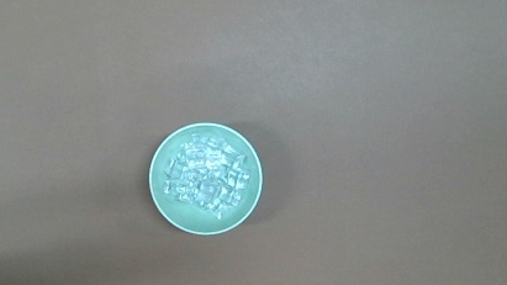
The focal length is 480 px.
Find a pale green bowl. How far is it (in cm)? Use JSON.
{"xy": [185, 216], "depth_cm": 59.5}
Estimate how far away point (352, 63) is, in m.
0.60
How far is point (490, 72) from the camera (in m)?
0.59
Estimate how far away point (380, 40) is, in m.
0.59
